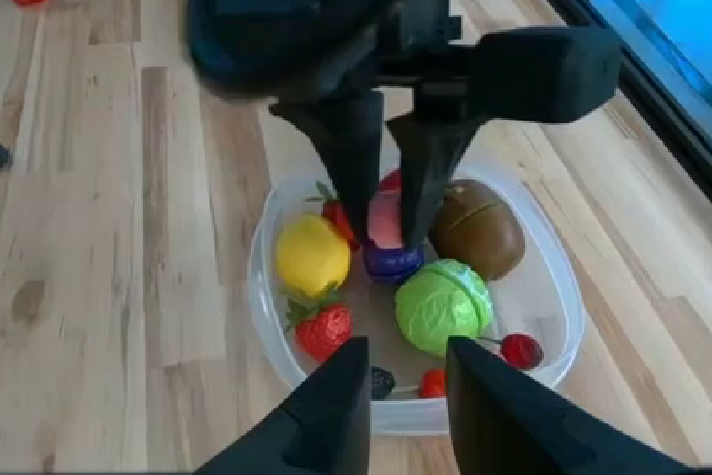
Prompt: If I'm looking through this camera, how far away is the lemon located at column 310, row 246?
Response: 30.5 cm.

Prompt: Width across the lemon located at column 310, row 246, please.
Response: 4.5 cm.

